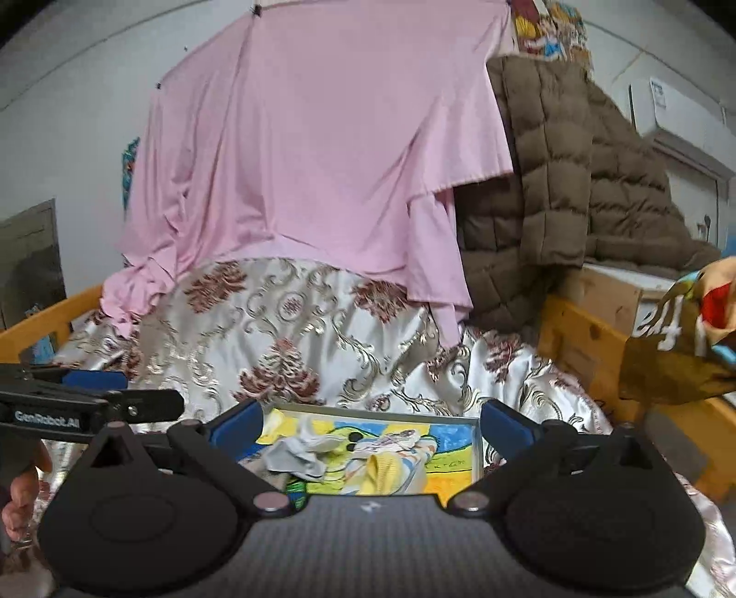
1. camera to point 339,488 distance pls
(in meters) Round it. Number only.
0.41
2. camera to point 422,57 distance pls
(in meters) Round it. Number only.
0.83
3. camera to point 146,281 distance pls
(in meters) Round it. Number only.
0.79
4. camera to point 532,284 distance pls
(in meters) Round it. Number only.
0.62
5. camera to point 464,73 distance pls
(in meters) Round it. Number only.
0.64
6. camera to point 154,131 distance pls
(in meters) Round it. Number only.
0.87
